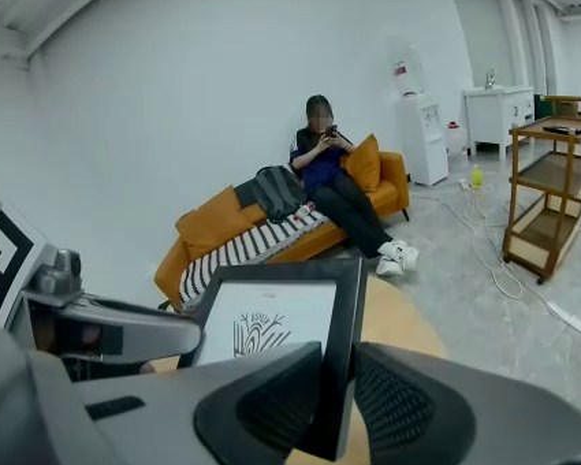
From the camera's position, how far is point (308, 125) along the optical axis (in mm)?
1498

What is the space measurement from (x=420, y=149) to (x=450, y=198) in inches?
21.17

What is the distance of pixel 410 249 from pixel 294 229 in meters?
0.659

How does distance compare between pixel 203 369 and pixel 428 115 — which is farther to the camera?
pixel 428 115

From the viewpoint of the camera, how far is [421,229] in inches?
48.85

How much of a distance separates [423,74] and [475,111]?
0.912m

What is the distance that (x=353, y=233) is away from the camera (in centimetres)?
105.9

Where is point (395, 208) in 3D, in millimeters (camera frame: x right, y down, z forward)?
(698, -170, 1258)

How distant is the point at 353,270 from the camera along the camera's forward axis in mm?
121

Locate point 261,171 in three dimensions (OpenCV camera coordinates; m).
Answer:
(-0.226, -0.462, 1.579)

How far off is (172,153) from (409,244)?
1818 millimetres

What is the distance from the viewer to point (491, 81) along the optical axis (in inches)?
56.42

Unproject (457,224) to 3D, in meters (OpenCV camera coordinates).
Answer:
(1.109, -0.066, 1.101)

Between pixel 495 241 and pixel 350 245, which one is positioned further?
pixel 350 245

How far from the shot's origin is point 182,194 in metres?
1.596

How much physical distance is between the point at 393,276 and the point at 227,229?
1139 mm

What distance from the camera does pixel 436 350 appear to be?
0.293 m

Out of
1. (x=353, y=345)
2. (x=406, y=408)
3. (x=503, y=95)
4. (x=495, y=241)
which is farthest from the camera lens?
(x=503, y=95)

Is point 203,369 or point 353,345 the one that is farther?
point 353,345

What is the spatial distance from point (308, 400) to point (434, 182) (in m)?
2.133

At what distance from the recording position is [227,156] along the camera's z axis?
5.129 feet

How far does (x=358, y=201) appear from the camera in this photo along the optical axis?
111.5 cm

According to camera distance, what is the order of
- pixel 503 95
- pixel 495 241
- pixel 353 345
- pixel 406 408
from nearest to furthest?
1. pixel 406 408
2. pixel 353 345
3. pixel 495 241
4. pixel 503 95
